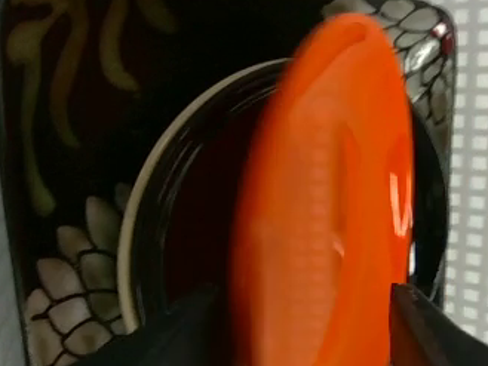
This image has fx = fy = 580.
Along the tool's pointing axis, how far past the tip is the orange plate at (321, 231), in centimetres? 2.0 cm
